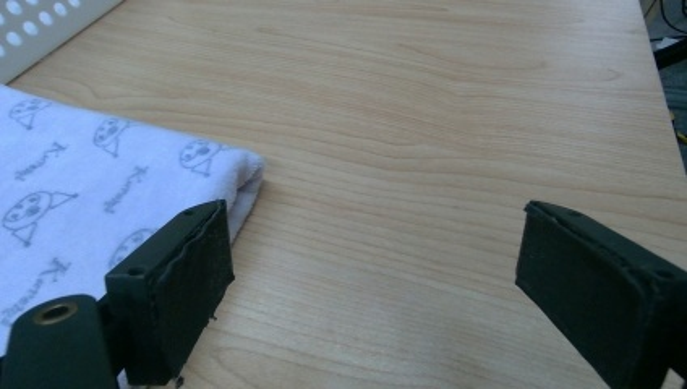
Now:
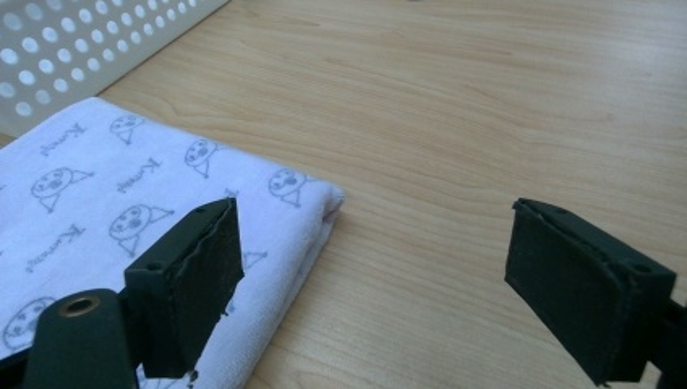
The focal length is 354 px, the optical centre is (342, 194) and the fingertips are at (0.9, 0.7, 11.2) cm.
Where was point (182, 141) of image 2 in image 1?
[90, 122]
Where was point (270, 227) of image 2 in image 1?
[178, 200]
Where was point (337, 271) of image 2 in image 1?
[261, 242]
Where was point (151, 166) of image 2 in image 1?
[56, 150]
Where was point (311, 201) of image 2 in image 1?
[222, 169]
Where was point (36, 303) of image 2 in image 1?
out of view
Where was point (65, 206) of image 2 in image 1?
out of view
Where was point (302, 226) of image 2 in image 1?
[211, 195]
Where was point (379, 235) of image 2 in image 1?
[306, 201]
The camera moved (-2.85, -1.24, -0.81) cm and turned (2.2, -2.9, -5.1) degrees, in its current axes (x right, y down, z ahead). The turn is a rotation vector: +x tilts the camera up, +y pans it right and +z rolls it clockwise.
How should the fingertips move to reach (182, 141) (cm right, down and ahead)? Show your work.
Same point in image 1: (90, 122)
Lens distortion: small
Corrected for the turn = (90, 122) rotated by (-2.2, 2.9, 5.1) degrees = (124, 118)
Shift in x = 124 - 182 = -58 px
Pixels from centre = 124 - 342 = -218 px
Depth = (focal length · move right - pixels from centre · move ahead) / shift = (354 · (-2.85) - (-218) · (-0.81)) / (-58) = (-1008.9 - 176.58) / (-58) = -1185.48 / (-58) = 20.4 cm
Right of the camera ≈ -9.4 cm
Down from the camera ≈ -3.0 cm
From the fingertips = (right, down, depth) - fingertips = (-9.4, -3.0, 20.4) - (0.9, 0.7, 11.2) = (-10.3, -3.7, 9.2) cm
If I closed now, would that point be between the fingertips? no
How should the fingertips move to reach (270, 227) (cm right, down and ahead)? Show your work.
Same point in image 1: (178, 200)
Lens distortion: small
Corrected for the turn = (178, 200) rotated by (-2.2, 2.9, 5.1) degrees = (199, 200)
Shift in x = 199 - 270 = -71 px
Pixels from centre = 199 - 342 = -143 px
Depth = (focal length · move right - pixels from centre · move ahead) / shift = (354 · (-2.85) - (-143) · (-0.81)) / (-71) = (-1008.9 - 115.83) / (-71) = -1124.73 / (-71) = 15.8 cm
Right of the camera = (x - centre x) · depth / focal length = (270 - 342) · 15.8 / 354 = -3.2 cm
Down from the camera = (y - centre y) · depth / focal length = (227 - 194) · 15.8 / 354 = 1.5 cm
From the fingertips = (right, down, depth) - fingertips = (-3.2, 1.5, 15.8) - (0.9, 0.7, 11.2) = (-4.1, 0.8, 4.6) cm
If I closed now, would that point be between the fingertips? no
